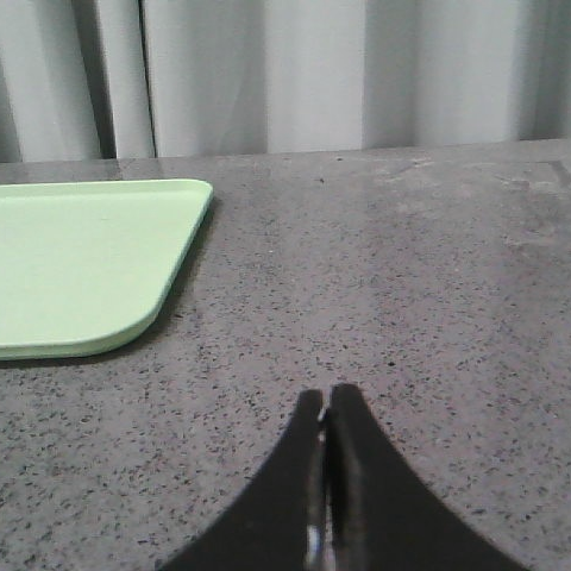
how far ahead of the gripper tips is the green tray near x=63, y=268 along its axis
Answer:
Moving straight along its axis, the tool tip reaches the level of the green tray near x=63, y=268 after 10.3 inches.
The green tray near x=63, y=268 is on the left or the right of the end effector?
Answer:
Relative to my fingers, the green tray near x=63, y=268 is on my left.
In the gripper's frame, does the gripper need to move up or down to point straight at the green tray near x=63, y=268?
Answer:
In the tool frame, the vertical direction toward the green tray near x=63, y=268 is down.
